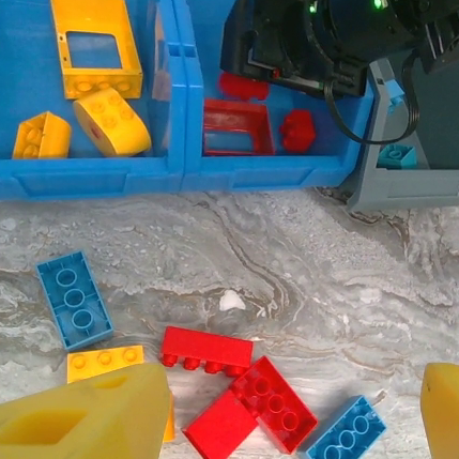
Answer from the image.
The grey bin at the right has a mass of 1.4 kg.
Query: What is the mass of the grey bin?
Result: 1.4 kg
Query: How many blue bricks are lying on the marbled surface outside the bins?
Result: Two
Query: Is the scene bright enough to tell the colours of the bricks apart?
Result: Yes, the lighting is bright enough to tell the brick colours apart easily.
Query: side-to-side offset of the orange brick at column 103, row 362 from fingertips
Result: 12.7 cm to the left
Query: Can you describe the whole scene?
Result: Toy building bricks in red, yellow and blue lie on a grey marbled surface. Behind them are bins holding bricks sorted by colour, with some black equipment and a cable above. Yellow gripper fingers reach in at the lower corners.
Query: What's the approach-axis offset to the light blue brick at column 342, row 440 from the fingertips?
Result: approximately 14.8 cm
